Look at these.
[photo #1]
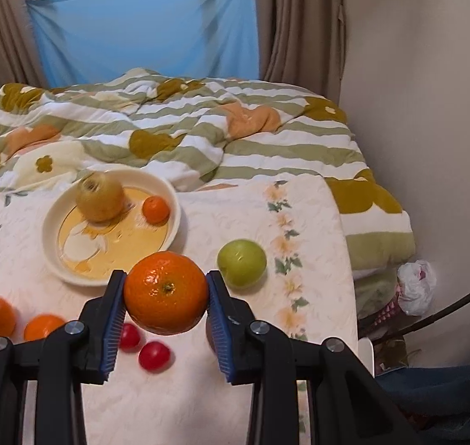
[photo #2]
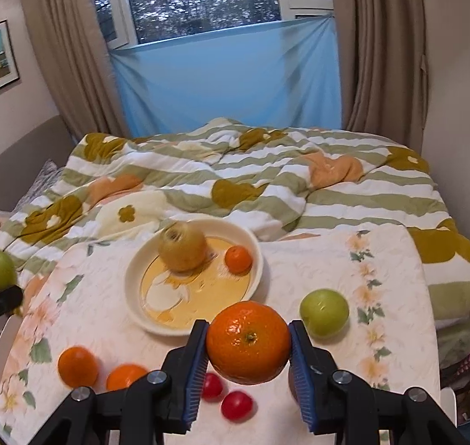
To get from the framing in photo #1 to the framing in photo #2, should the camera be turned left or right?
left

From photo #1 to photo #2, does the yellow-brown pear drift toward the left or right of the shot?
right

